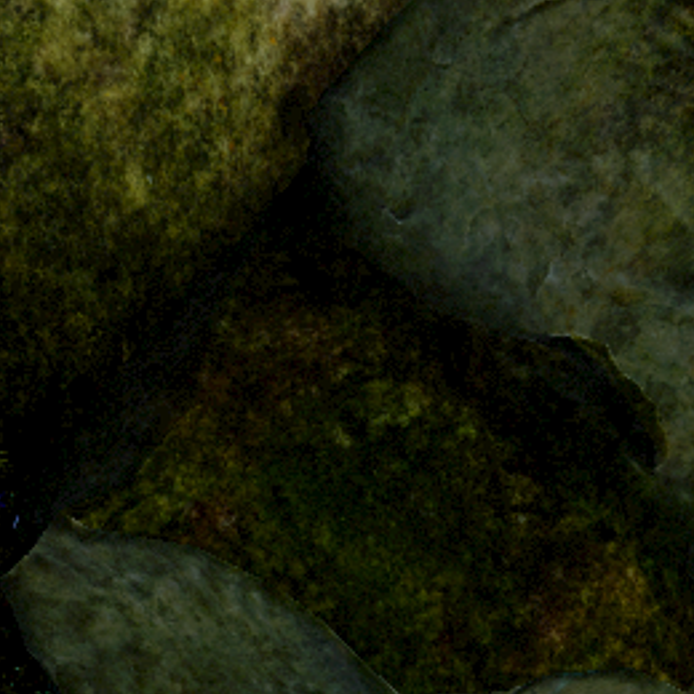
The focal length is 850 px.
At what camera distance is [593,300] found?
423 centimetres

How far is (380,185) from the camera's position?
16.0 ft

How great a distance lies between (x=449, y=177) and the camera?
4553mm

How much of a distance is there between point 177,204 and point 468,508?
7.79 feet

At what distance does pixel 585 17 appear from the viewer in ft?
13.5

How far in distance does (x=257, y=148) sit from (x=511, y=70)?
157 centimetres

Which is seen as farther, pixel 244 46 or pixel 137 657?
pixel 244 46

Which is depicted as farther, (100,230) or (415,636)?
(100,230)

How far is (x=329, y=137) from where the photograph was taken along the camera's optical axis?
16.7ft

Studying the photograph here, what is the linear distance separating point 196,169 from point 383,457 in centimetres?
203

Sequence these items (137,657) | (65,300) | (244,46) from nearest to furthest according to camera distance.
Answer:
1. (137,657)
2. (65,300)
3. (244,46)

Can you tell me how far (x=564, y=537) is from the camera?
4084 millimetres

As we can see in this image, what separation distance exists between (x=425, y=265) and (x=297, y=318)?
77 centimetres

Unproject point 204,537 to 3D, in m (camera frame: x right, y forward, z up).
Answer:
(-0.65, 3.78, -0.86)

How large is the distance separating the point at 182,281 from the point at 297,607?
2168 mm

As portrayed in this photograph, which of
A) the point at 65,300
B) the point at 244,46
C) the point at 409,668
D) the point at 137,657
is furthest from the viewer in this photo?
the point at 244,46

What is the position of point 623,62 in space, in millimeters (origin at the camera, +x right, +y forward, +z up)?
(1259, 4068, 1306)

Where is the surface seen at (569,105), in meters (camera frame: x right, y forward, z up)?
(1.05, 4.17, 1.14)

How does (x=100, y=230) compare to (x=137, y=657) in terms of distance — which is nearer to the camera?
(x=137, y=657)

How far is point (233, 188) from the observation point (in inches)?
201

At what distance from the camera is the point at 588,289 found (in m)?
4.23

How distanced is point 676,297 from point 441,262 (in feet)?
4.01

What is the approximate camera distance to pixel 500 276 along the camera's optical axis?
4.51 meters
